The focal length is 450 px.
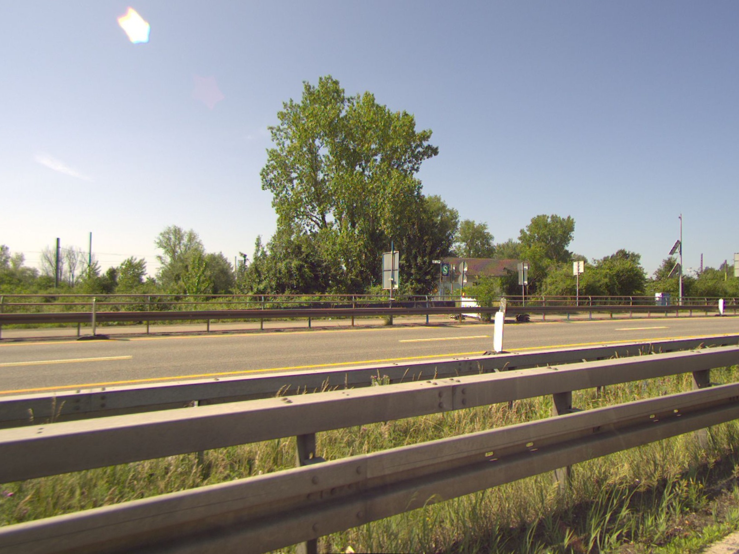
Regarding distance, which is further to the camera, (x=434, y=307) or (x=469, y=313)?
(x=469, y=313)

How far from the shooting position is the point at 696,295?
4024 cm

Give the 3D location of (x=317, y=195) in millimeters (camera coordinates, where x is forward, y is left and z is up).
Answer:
(39261, 4516, 6700)

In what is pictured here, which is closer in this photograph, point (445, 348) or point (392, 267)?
point (445, 348)

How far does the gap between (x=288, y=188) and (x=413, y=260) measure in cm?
1757

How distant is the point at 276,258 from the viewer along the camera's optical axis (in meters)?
28.3

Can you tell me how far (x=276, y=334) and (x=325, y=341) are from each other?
6.81 ft

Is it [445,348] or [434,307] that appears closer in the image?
[445,348]

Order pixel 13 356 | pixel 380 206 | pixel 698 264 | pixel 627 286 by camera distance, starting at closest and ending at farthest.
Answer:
pixel 13 356 → pixel 380 206 → pixel 627 286 → pixel 698 264

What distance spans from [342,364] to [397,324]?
349 inches

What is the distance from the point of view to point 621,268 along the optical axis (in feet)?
115

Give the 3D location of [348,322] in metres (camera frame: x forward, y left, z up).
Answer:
(19.36, 0.88, -1.87)

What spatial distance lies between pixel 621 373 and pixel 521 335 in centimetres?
1309

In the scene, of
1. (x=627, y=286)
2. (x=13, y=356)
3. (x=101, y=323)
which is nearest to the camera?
(x=13, y=356)

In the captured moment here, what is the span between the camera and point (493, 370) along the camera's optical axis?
21.0ft

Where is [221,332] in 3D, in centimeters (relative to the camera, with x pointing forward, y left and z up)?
(1533, 499, -181)

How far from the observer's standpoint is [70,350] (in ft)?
37.3

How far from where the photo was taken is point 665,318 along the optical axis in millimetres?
25143

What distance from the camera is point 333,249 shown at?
29.6 m

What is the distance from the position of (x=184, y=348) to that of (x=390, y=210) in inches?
661

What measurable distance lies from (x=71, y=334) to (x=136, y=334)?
1847mm

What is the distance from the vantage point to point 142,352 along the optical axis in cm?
1129

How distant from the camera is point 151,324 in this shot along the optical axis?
56.2 ft
